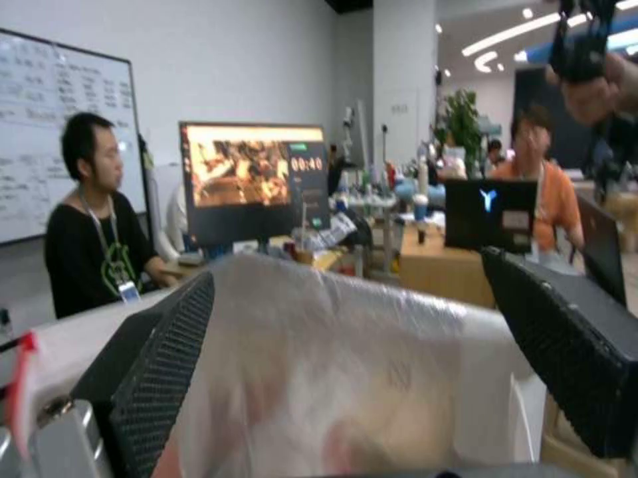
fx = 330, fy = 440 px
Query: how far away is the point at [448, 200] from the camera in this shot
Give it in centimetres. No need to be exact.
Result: approximately 137cm
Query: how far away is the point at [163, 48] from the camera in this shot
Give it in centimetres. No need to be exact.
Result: approximately 275cm
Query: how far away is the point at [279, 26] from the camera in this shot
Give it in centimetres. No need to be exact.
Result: approximately 429cm
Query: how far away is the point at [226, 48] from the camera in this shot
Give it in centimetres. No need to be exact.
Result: approximately 342cm
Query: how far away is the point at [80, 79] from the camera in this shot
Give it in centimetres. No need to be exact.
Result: approximately 210cm
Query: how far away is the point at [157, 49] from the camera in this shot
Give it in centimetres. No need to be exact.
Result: approximately 271cm
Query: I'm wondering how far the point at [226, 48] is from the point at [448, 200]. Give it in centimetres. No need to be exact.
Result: approximately 294cm
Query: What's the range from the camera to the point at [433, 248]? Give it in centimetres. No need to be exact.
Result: approximately 144cm
